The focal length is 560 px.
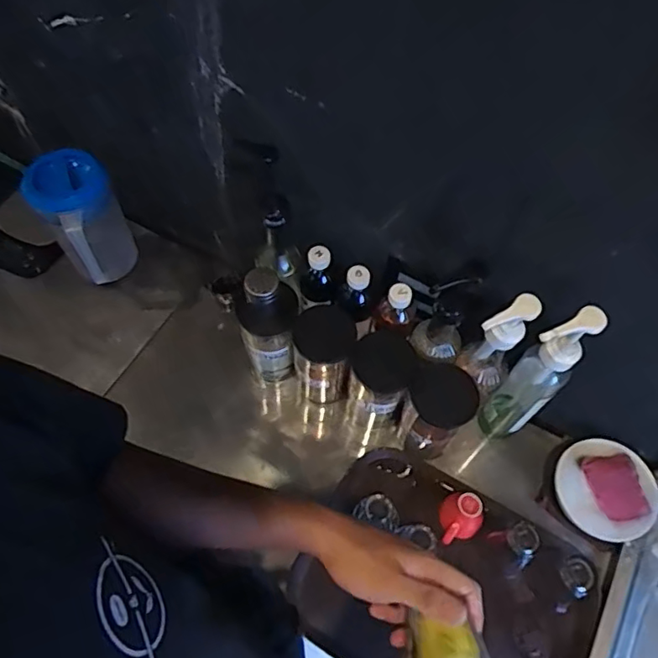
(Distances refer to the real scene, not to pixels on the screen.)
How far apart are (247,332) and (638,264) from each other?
0.518 meters

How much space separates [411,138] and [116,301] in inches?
24.69

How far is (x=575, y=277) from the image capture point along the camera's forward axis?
612 mm

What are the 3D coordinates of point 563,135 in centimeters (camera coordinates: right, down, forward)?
(24.0, -19.8, 57.1)

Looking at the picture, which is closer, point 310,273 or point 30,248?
point 310,273

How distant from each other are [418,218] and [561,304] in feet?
0.661

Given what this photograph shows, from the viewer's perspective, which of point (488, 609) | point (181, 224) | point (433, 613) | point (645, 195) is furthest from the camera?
point (181, 224)

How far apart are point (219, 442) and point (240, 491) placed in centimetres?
48.7

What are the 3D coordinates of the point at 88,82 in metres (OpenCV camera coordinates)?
(-0.354, -0.363, 0.822)

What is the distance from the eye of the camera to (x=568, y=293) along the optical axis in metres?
0.628

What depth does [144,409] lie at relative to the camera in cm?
97.7

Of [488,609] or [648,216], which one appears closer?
[648,216]

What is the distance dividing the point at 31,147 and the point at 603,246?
1002 millimetres

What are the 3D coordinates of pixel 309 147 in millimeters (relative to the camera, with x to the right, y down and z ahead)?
(-24, -225, 692)

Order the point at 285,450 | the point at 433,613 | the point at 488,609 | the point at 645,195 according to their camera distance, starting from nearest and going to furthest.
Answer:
the point at 433,613 < the point at 645,195 < the point at 488,609 < the point at 285,450

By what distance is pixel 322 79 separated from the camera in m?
0.603

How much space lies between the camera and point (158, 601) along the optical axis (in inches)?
12.13

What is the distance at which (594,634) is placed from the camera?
0.767 m

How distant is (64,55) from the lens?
806 millimetres

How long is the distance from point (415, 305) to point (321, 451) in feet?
0.985

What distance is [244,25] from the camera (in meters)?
0.609

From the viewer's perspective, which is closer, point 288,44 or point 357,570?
point 357,570

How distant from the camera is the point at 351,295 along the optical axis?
0.832 meters
